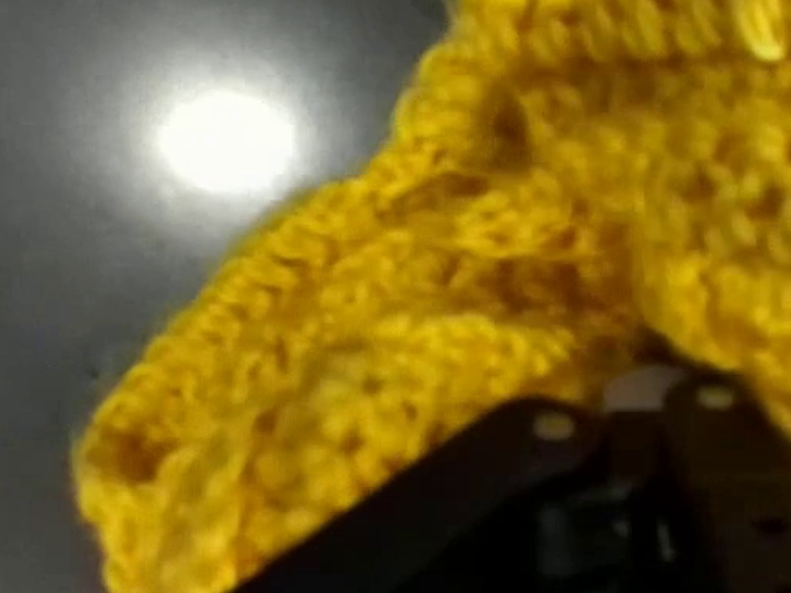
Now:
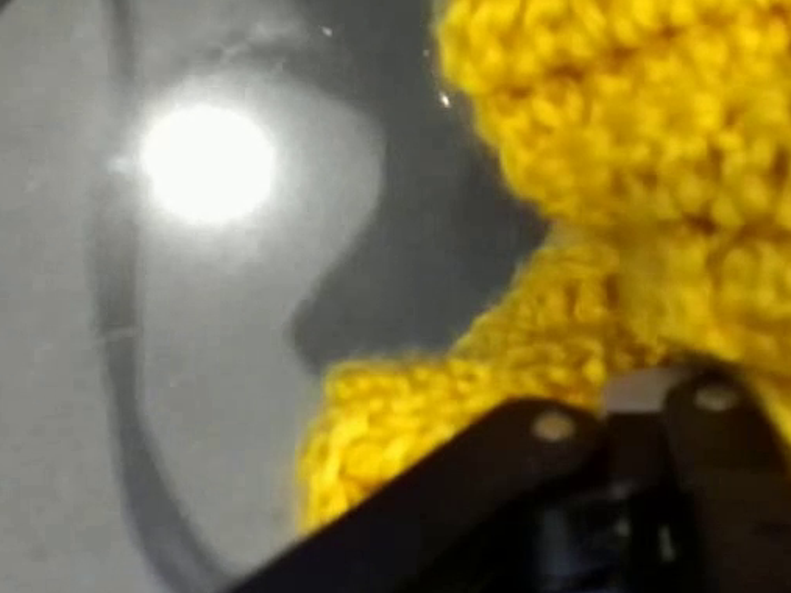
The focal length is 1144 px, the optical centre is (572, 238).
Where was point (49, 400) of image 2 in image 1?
out of view
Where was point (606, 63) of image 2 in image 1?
moved
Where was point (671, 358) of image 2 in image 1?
moved
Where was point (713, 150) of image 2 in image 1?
moved
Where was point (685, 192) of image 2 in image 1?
moved
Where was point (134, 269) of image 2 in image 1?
out of view
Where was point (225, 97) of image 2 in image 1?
out of view
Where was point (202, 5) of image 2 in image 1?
out of view
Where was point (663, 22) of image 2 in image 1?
moved
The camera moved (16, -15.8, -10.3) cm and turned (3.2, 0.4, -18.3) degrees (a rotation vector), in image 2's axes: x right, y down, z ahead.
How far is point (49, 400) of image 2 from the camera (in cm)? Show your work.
In image 1: out of view, so can't triangulate
Estimated depth ≈ 28.8 cm
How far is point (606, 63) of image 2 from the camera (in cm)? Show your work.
In image 1: it moved, so can't triangulate
Estimated depth ≈ 13.9 cm
